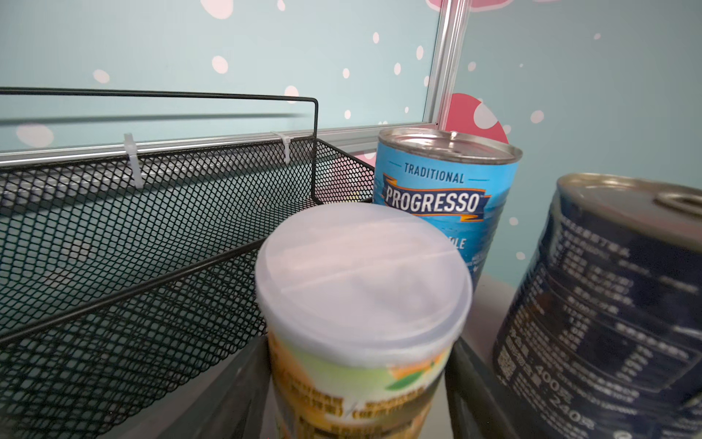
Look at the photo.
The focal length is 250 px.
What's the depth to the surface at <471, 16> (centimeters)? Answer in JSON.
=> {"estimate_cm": 44.7}
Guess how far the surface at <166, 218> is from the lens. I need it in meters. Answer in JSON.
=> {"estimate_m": 0.245}
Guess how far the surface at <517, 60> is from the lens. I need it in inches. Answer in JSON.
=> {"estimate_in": 16.2}
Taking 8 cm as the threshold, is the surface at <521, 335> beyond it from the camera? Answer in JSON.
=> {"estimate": true}
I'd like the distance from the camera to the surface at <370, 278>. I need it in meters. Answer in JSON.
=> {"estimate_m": 0.079}
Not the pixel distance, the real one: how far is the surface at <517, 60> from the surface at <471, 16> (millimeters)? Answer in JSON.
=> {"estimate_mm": 118}
